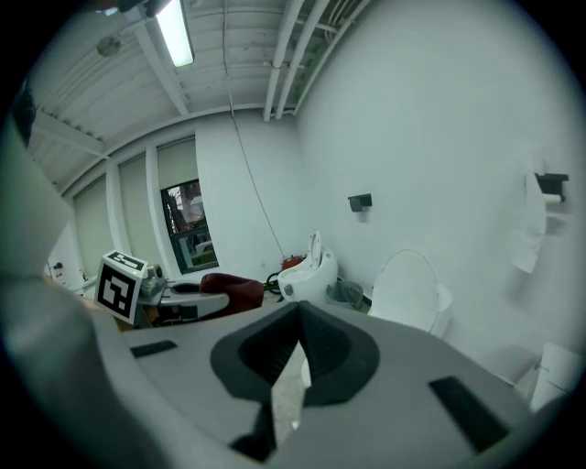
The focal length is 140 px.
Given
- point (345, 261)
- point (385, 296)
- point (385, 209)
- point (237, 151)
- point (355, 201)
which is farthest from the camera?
point (237, 151)

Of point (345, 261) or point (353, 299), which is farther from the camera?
point (345, 261)

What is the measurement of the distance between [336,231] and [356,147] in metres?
0.939

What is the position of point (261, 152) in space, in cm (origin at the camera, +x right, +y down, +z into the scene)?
(-55.4, -120.1, 182.8)

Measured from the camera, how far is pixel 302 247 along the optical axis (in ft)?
7.047

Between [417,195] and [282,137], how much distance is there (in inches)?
78.70

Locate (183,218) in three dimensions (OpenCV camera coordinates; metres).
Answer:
(-1.918, -0.259, 1.901)

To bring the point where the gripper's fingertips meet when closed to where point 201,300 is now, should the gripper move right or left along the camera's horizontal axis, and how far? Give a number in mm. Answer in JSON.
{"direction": "left", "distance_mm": 131}

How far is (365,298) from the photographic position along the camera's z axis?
1.288 metres

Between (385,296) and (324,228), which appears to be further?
(324,228)

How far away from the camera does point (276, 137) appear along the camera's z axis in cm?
185.3

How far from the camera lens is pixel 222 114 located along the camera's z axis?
1.583m

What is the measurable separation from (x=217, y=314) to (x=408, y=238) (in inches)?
41.28

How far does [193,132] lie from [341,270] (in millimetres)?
3043

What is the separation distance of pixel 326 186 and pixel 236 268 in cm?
170.3

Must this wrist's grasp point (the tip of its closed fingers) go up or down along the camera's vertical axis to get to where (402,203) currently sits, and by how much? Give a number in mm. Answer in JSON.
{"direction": "up", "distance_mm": 250}

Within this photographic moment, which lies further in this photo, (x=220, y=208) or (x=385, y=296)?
(x=220, y=208)

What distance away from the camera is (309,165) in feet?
6.009

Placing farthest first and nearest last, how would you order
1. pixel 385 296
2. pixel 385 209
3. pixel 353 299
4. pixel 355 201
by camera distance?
1. pixel 353 299
2. pixel 355 201
3. pixel 385 209
4. pixel 385 296

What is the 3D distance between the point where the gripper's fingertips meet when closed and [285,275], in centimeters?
148.8

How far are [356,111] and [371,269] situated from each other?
137.1cm

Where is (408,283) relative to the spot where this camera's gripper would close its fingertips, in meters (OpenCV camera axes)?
(0.500, 0.169, 0.400)

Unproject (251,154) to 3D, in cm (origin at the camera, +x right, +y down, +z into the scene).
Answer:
(-69.6, -116.3, 179.6)

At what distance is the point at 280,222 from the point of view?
202.3 centimetres

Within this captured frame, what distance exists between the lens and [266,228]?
1.984 m

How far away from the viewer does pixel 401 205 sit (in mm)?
779

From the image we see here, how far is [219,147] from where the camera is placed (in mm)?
1659
